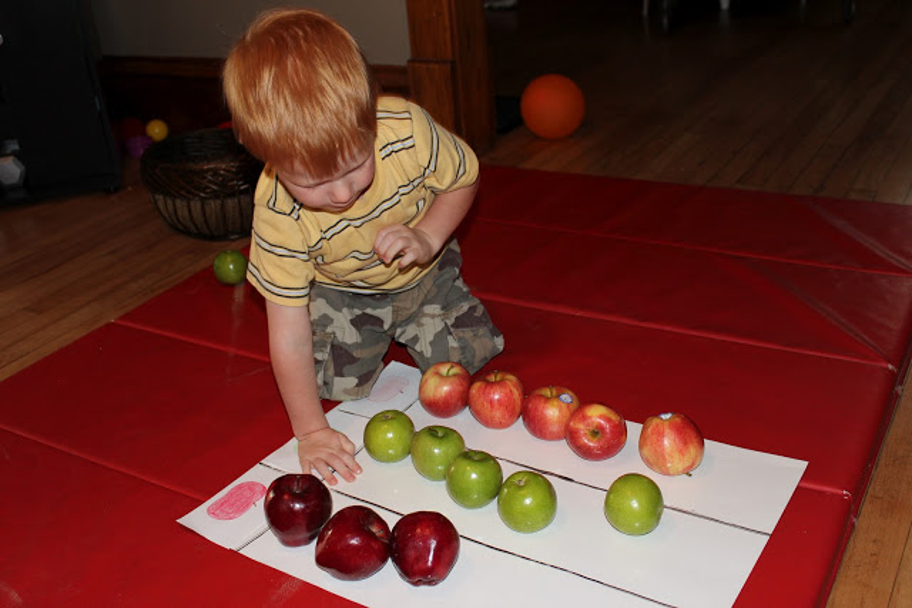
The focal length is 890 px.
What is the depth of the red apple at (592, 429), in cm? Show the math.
Edges: (566, 432), (627, 432)
Real size ≈ 10.2 cm
Size in pixels = 627 − 566 = 61 px
Distance = focal length × real size ÷ size in pixels = 890 × 10.2 ÷ 61 = 148.8 cm
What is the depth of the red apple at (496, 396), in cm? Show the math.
Edges: (496, 371), (496, 429)
Real size ≈ 10.4 cm
Size in pixels = 429 − 371 = 58 px
Distance = focal length × real size ÷ size in pixels = 890 × 10.4 ÷ 58 = 159.6 cm
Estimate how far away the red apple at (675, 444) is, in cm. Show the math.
Edges: (638, 444), (704, 444)
Real size ≈ 10.6 cm
Size in pixels = 704 − 638 = 66 px
Distance = focal length × real size ÷ size in pixels = 890 × 10.6 ÷ 66 = 142.9 cm
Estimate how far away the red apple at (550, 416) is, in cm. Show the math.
Edges: (523, 405), (579, 405)
Real size ≈ 9.8 cm
Size in pixels = 579 − 523 = 56 px
Distance = focal length × real size ÷ size in pixels = 890 × 9.8 ÷ 56 = 155.8 cm
